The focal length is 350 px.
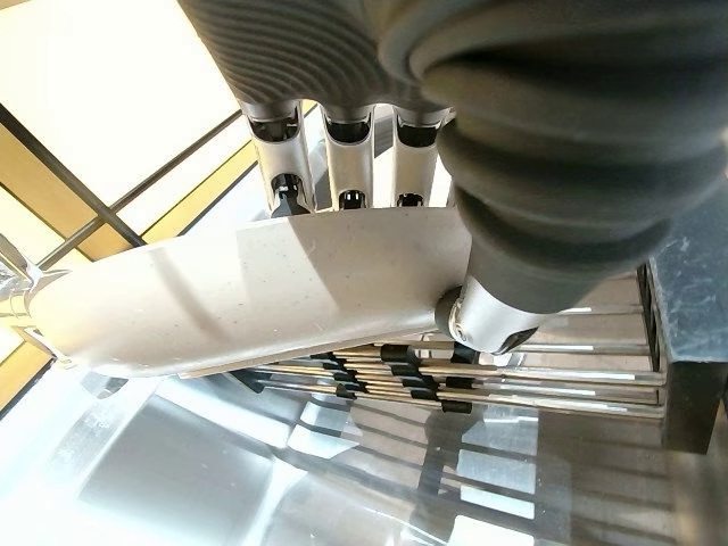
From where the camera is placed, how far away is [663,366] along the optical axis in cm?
15.4

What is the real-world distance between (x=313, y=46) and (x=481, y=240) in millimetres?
48

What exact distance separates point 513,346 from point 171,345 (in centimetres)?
10.4

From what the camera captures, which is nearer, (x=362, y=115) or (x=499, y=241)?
(x=499, y=241)

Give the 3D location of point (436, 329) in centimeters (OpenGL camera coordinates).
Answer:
(2.2, -1.2, -12.0)

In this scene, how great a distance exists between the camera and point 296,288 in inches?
3.87

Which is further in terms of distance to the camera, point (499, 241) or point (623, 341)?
point (623, 341)

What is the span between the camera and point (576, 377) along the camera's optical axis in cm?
17.3

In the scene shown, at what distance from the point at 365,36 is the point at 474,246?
0.04m

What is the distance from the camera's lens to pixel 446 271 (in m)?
0.11

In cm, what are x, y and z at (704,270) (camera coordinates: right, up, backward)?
(13.7, 1.0, -14.7)

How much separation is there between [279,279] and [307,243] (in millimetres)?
12

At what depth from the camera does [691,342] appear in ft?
0.45

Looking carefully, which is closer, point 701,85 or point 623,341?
point 701,85

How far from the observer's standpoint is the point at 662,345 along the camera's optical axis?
148mm

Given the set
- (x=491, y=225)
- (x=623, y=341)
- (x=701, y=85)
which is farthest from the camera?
(x=623, y=341)

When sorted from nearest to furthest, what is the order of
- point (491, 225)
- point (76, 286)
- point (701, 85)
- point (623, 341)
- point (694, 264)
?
1. point (701, 85)
2. point (491, 225)
3. point (76, 286)
4. point (694, 264)
5. point (623, 341)

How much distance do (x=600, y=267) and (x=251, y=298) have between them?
82mm

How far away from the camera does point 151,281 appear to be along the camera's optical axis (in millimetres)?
93

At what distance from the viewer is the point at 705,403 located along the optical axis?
141mm

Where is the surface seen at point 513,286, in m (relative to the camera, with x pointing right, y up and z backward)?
(0.029, 0.002, -0.073)

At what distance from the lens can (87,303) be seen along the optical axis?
10.3 cm

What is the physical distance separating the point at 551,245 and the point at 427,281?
50mm
